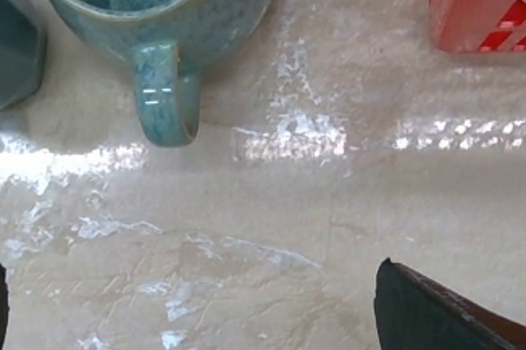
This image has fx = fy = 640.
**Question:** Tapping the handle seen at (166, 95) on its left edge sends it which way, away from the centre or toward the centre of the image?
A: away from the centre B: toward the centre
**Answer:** B

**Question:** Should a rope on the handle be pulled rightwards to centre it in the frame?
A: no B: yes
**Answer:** B

